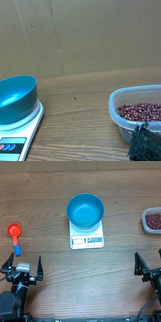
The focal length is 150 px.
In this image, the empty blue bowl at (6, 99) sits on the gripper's left.
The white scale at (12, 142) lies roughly 0.28 meters from the fingertips.
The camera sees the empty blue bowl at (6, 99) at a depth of 0.45 meters.
